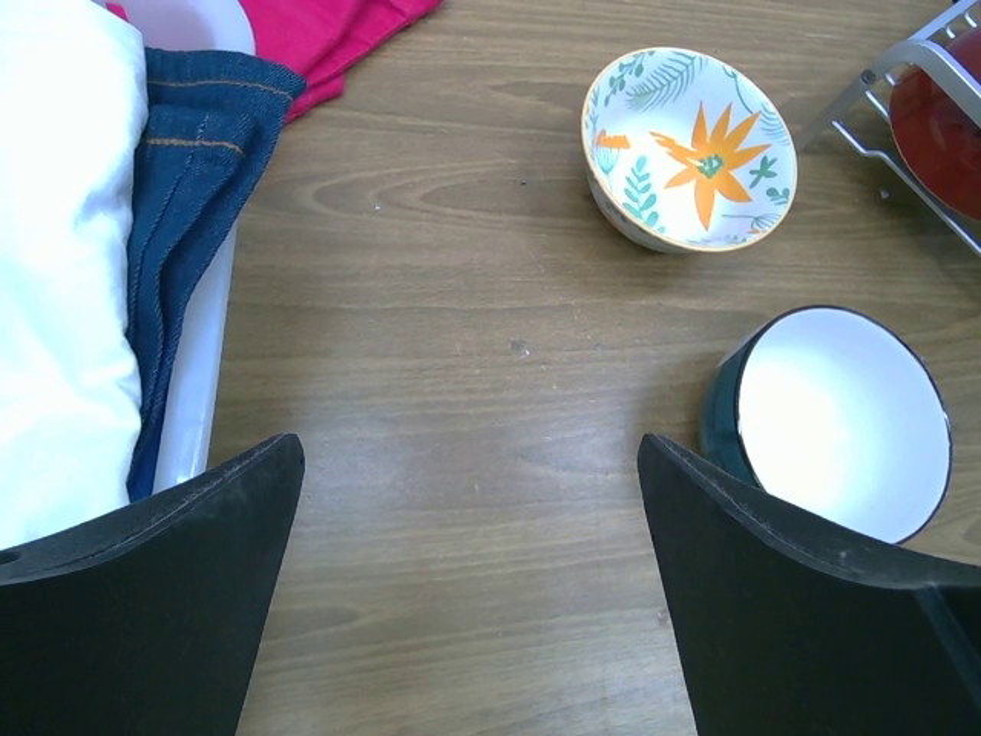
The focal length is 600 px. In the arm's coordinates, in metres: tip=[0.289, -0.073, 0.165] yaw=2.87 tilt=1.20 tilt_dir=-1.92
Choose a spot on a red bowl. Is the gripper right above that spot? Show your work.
Red bowl: pixel (938, 141)
Spot straight below the gripper: (424, 509)
Gap right in the image ≈ 0.269 m
Gap up in the image ≈ 0.193 m
Image right, in the arm's axes = (cos(yaw), sin(yaw)) = (cos(2.87), sin(2.87)) = (-0.963, 0.268)
Image up, in the arm's axes = (-sin(yaw), cos(yaw)) = (-0.268, -0.963)
Move = gap right × image right + gap up × image up = 0.269 × (-0.963, 0.268) + 0.193 × (-0.268, -0.963) = (-0.311, -0.114) m
Goal = tip + move = (0.289, -0.073) + (-0.311, -0.114) = (-0.022, -0.187) m
Length of the move = √((-0.311)² + (-0.114)²) = 0.331 m
Lined up (within 0.02 m)? 0.331 ≥ 0.02, so no
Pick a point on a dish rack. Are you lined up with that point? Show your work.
Dish rack: pixel (925, 49)
Spot straight below the gripper: (424, 509)
Gap right in the image ≈ 0.239 m
Gap up in the image ≈ 0.222 m
Image right, in the arm's axes = (cos(yaw), sin(yaw)) = (cos(2.87), sin(2.87)) = (-0.963, 0.268)
Image up, in the arm's axes = (-sin(yaw), cos(yaw)) = (-0.268, -0.963)
Move = gap right × image right + gap up × image up = 0.239 × (-0.963, 0.268) + 0.222 × (-0.268, -0.963) = (-0.290, -0.150) m
Goal = tip + move = (0.289, -0.073) + (-0.290, -0.150) = (-0.001, -0.223) m
Length of the move = √((-0.290)² + (-0.150)²) = 0.326 m
Lined up (within 0.02 m)? 0.326 ≥ 0.02, so no
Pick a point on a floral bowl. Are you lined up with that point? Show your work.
Floral bowl: pixel (685, 144)
Spot straight below the gripper: (424, 509)
Gap right in the image ≈ 0.146 m
Gap up in the image ≈ 0.211 m
Image right, in the arm's axes = (cos(yaw), sin(yaw)) = (cos(2.87), sin(2.87)) = (-0.963, 0.268)
Image up, in the arm's axes = (-sin(yaw), cos(yaw)) = (-0.268, -0.963)
Move = gap right × image right + gap up × image up = 0.146 × (-0.963, 0.268) + 0.211 × (-0.268, -0.963) = (-0.197, -0.164) m
Goal = tip + move = (0.289, -0.073) + (-0.197, -0.164) = (0.092, -0.237) m
Length of the move = √((-0.197)² + (-0.164)²) = 0.256 m
Lined up (within 0.02 m)? 0.256 ≥ 0.02, so no
